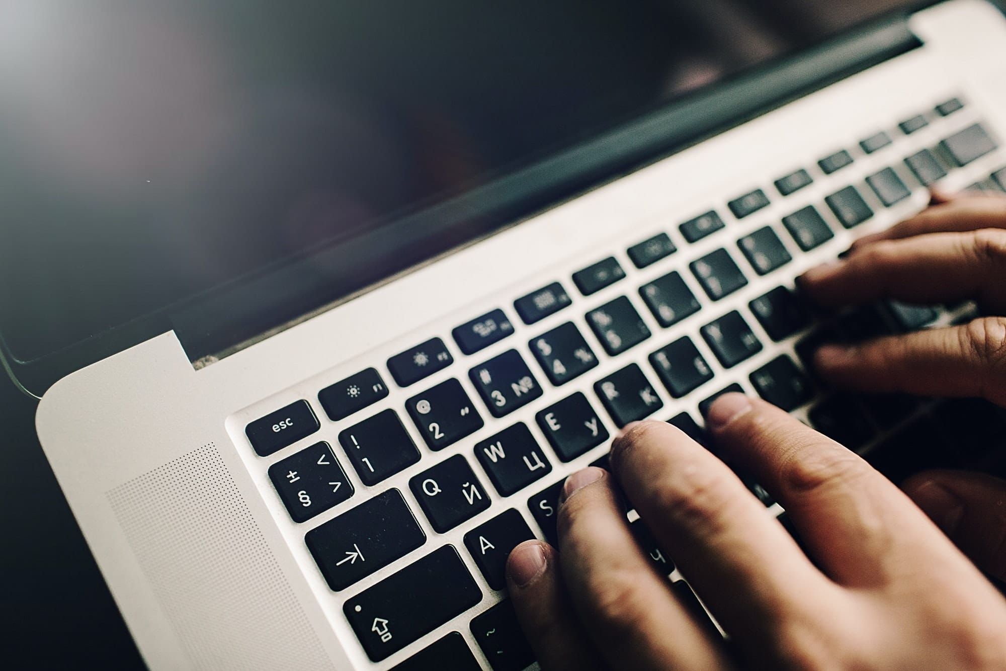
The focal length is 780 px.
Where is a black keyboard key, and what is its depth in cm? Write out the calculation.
Pixel: (411, 602)
Edge pixels: (356, 635), (467, 570)
Apparent span = sqrt((467 - 356)^2 + (635 - 570)^2) = 129 px
True span: about 2.6 cm
Distance from the camera = focal length * true span / apparent span = 780 * 2.6 / 129 = 15.7 cm
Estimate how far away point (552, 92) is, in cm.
20.6
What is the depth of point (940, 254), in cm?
19.3
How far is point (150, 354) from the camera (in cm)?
16.6
